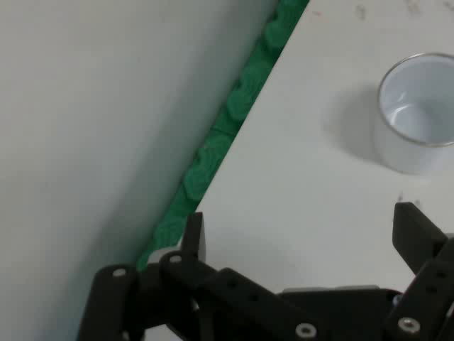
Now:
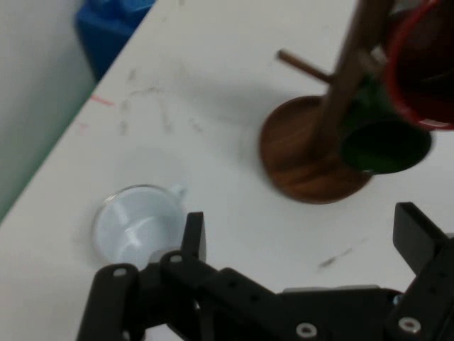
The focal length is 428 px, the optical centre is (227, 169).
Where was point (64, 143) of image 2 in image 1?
[299, 34]
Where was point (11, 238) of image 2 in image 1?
[261, 129]
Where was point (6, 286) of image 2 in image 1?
[264, 175]
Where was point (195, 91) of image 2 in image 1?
out of view
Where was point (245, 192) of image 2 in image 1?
out of view
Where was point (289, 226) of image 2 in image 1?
out of view
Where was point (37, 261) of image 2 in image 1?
[291, 151]
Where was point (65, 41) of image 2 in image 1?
out of view
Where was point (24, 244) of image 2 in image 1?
[275, 134]
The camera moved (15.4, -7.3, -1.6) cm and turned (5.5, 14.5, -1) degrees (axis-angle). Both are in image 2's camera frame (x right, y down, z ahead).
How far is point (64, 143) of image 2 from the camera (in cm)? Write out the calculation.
In image 1: (299, 34)
Lens distortion: small
With the camera's turn undone = (299, 34) rotated by (-5.5, -14.5, 1) degrees = (191, 80)
Shift in x = 191 - 64 = 127 px
Pixels from centre = 191 - 227 = -36 px
Depth = (focal length · move right - pixels from centre · move ahead) / shift = (428 · 15.4 - (-36) · (-1.6)) / 127 = (6591.2 - 57.6) / 127 = 6533.6 / 127 = 51.4 cm
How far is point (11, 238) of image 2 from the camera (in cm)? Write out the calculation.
In image 1: (261, 129)
Lens distortion: small
With the camera's turn undone = (261, 129) rotated by (-5.5, -14.5, 1) degrees = (152, 170)
Shift in x = 152 - 11 = 141 px
Pixels from centre = 152 - 227 = -75 px
Depth = (focal length · move right - pixels from centre · move ahead) / shift = (428 · 15.4 - (-75) · (-1.6)) / 141 = (6591.2 - 120) / 141 = 6471.2 / 141 = 45.9 cm
